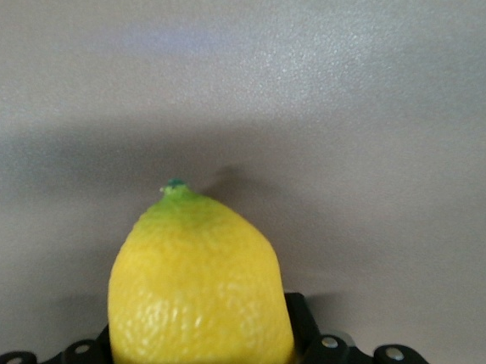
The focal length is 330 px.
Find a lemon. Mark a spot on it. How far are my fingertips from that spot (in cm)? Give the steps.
Where the fingertips would meet: at (216, 305), depth ≈ 16.4 cm
Lemon: at (198, 316), depth ≈ 8.9 cm
Forward = object depth - fingertip depth = 8.9 - 16.4 = -7.5 cm
Right of the fingertips ≈ 0.0 cm
Down from the fingertips ≈ -2.5 cm
Total distance = √(forward² + right² + down²) = √((-7.5)² + 0.0² + (-2.5)²) = 7.9 cm
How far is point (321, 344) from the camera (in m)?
0.111
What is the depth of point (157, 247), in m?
0.097
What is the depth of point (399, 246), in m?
0.142
